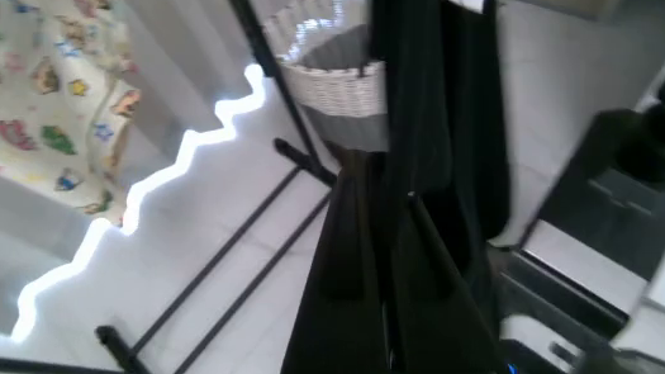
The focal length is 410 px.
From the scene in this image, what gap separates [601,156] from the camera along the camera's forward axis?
550 millimetres

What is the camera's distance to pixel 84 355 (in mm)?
1081

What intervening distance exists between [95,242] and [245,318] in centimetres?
55.2

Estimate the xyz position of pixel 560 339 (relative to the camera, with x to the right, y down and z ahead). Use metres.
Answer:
(0.270, 0.180, 0.487)

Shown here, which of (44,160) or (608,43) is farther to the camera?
(608,43)

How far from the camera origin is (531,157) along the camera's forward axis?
1.152 meters

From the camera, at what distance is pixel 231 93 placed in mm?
1382

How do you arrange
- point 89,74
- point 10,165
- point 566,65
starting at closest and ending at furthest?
point 10,165 < point 89,74 < point 566,65

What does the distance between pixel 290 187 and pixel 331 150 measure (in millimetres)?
178

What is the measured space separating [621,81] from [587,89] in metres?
0.105

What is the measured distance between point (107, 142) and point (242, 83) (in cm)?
83.7

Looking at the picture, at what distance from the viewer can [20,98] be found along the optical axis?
48.7 cm

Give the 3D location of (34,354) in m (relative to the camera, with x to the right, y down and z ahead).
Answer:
(-0.797, 0.448, 1.105)

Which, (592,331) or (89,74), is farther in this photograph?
(89,74)

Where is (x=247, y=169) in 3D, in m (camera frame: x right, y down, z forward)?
(-0.260, -0.053, 1.274)

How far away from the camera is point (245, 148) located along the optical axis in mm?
1308

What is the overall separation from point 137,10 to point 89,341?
0.871 meters

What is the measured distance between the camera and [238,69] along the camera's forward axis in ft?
4.449

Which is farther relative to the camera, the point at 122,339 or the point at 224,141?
the point at 224,141

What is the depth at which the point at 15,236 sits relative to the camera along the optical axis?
3.713ft

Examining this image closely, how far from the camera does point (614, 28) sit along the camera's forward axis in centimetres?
132.9

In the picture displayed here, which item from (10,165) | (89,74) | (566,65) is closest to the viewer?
(10,165)

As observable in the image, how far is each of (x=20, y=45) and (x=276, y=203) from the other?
0.776 metres
